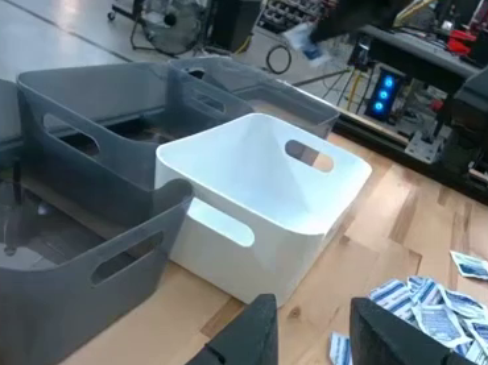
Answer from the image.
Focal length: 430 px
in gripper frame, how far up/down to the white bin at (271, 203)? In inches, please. down: 2.9
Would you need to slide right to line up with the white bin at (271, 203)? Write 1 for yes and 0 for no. 0
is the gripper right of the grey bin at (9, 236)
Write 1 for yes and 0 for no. 1
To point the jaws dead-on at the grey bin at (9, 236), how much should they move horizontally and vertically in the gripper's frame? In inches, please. left: 8.8, down: 2.3
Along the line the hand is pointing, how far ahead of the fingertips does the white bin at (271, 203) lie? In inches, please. 14.3
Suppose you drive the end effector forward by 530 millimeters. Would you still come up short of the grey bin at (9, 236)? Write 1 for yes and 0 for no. 0
